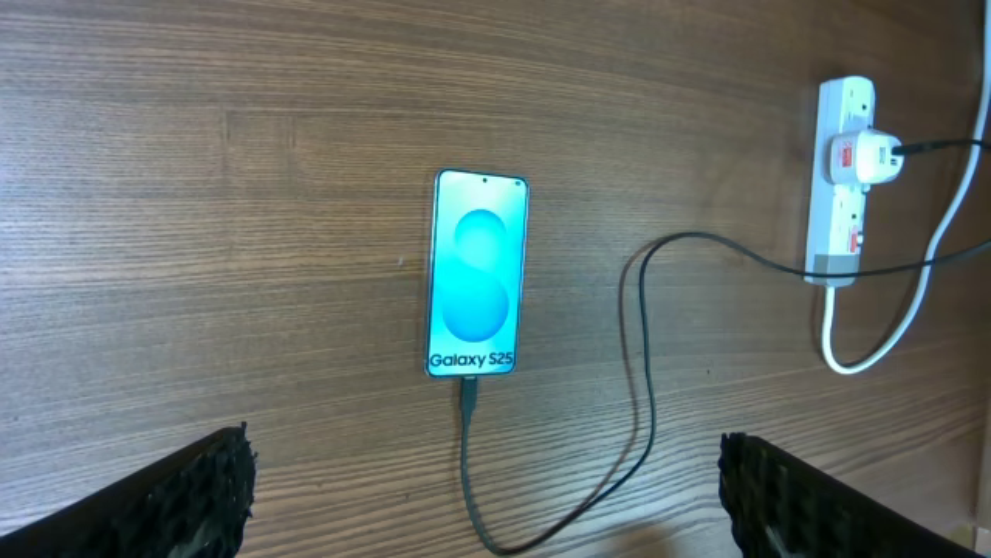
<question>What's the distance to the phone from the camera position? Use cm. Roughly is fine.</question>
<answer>About 36 centimeters</answer>
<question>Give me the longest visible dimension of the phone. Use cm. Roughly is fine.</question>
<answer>About 14 centimeters</answer>
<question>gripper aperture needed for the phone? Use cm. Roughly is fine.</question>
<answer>About 7 centimeters</answer>
